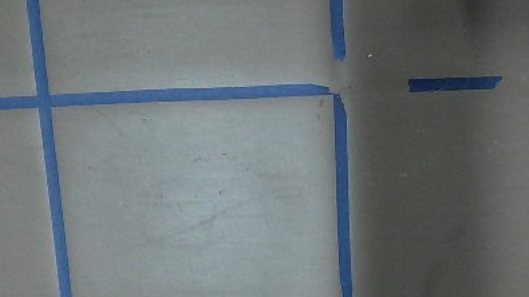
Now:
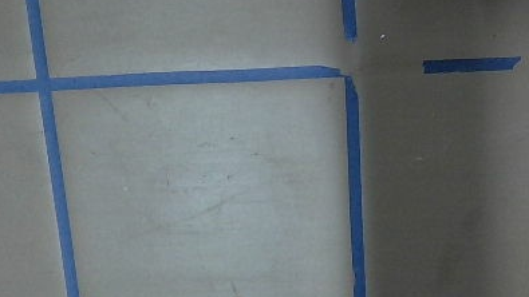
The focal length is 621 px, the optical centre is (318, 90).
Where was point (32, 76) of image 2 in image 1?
[33, 93]
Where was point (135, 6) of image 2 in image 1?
[133, 25]
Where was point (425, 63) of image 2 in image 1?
[410, 82]
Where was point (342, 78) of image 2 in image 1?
[331, 96]
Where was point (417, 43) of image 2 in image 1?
[403, 63]
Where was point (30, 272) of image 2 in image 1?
[25, 284]
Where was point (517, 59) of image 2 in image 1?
[498, 78]
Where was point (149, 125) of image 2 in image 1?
[144, 140]
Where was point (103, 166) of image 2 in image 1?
[99, 180]
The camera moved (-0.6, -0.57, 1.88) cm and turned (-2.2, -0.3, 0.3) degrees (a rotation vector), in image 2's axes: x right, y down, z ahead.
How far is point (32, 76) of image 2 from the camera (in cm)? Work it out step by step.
Match in image 1: (33, 93)
Lens distortion: small
Corrected for the turn = (33, 93) rotated by (2.2, 0.3, -0.3) degrees = (37, 71)
Disparity in x = 37 - 32 = 5 px, too small to triangulate
Estimated depth ~ 48.7 cm
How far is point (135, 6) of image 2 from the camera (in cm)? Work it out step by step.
Match in image 1: (133, 25)
Lens distortion: small
Corrected for the turn = (133, 25) rotated by (2.2, 0.3, -0.3) degrees = (135, 2)
Disparity in y = 2 - 6 = -4 px, too small to triangulate
Estimated depth ~ 47.5 cm
